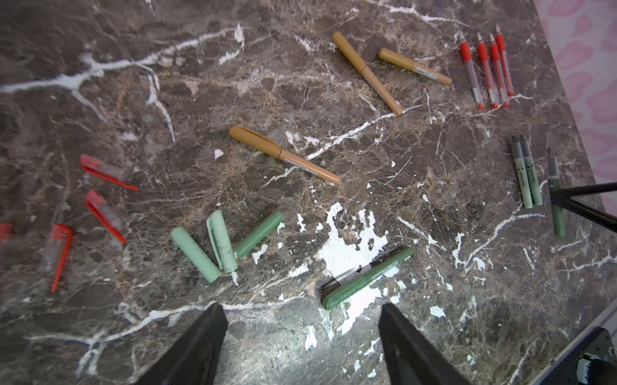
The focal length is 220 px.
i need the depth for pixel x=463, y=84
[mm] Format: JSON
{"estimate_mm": 375}
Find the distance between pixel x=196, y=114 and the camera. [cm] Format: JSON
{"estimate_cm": 23.4}
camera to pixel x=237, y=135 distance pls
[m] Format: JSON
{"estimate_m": 0.235}
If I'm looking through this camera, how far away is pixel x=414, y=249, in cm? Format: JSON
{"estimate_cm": 29.4}
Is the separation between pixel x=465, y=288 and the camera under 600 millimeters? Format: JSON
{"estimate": true}
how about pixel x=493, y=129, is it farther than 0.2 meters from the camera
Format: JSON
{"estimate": true}
